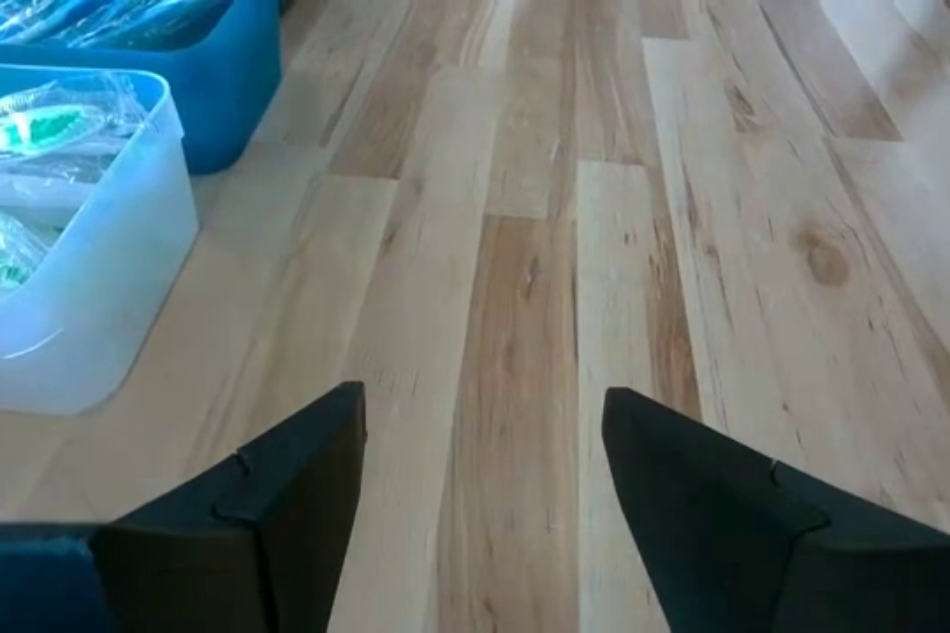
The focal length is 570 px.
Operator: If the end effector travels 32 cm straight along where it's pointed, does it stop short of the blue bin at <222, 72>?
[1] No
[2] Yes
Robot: 1
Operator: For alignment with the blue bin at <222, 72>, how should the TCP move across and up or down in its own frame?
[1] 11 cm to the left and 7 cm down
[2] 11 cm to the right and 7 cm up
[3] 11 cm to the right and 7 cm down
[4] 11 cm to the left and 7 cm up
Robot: 4
